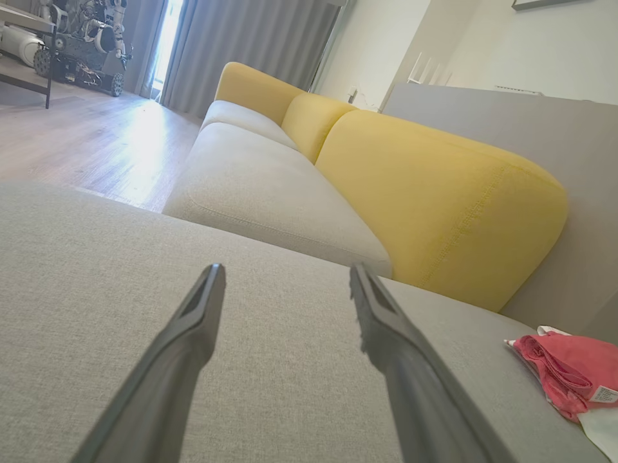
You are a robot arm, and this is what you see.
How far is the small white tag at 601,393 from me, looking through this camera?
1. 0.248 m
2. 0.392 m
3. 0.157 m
2
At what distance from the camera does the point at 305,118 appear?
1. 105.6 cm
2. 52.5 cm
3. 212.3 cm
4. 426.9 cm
3
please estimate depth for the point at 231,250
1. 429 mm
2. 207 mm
1
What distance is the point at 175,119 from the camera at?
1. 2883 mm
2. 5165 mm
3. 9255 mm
1
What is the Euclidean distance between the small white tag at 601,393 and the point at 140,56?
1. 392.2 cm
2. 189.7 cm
1
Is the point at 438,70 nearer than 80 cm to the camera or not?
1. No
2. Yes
1
